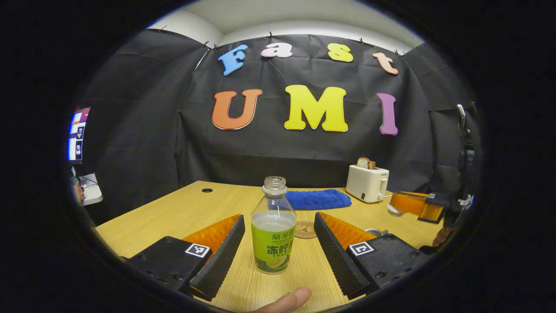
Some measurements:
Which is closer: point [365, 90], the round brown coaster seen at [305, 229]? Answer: the round brown coaster seen at [305, 229]
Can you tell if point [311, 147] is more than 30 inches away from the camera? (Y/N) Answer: N
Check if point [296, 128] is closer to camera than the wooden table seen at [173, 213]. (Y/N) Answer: N
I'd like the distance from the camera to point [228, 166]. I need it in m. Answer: 0.688 meters
